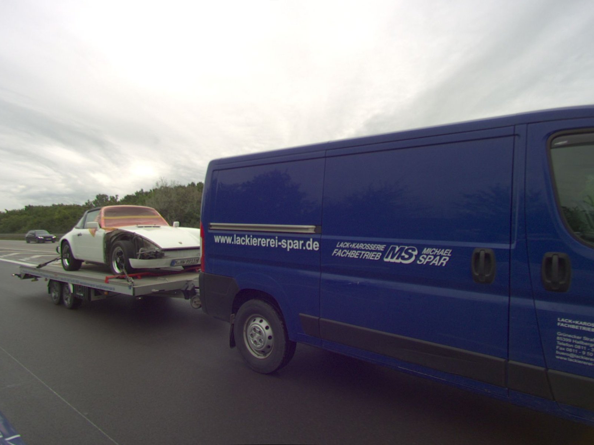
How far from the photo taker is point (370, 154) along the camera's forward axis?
3.07m

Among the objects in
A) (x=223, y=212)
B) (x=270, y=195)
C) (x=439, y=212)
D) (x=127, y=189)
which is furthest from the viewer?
(x=127, y=189)

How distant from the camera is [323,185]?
326 centimetres

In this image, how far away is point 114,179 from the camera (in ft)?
17.7

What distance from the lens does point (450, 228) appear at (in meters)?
2.63

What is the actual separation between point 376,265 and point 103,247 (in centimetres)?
622

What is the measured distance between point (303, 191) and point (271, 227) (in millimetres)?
490

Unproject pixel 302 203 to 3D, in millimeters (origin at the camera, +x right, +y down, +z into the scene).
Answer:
(49, -162, 3324)

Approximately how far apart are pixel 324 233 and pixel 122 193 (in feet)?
12.2

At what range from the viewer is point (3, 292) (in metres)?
8.55

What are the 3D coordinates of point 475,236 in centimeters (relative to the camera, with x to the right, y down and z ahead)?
(119, 9, 255)

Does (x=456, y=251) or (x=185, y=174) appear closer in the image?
(x=456, y=251)

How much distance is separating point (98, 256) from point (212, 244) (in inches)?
169

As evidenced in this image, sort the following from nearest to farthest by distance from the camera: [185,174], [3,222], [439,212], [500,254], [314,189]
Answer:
[500,254]
[439,212]
[314,189]
[185,174]
[3,222]

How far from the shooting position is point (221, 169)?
13.3 ft

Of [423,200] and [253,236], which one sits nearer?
[423,200]

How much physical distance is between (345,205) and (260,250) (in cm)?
100

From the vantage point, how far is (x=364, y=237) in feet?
9.75

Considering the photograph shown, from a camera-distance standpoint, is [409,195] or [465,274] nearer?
[465,274]

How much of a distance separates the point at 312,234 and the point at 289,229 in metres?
0.27

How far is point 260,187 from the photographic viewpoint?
3.71 m

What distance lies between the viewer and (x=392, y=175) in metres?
2.93

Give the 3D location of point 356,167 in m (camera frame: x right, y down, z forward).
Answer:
(0.52, -0.47, 3.29)
